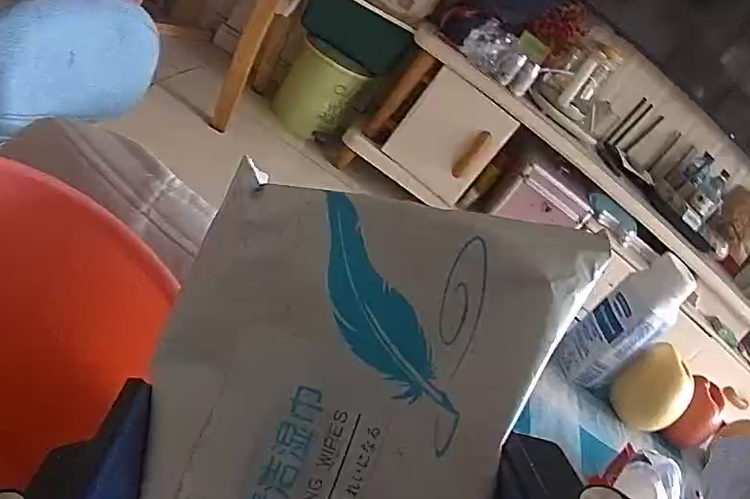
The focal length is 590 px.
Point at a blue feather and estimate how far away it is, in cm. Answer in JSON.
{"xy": [378, 325], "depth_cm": 11.2}
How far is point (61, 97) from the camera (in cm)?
47.0
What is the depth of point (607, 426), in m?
0.439
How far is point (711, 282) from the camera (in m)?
1.408
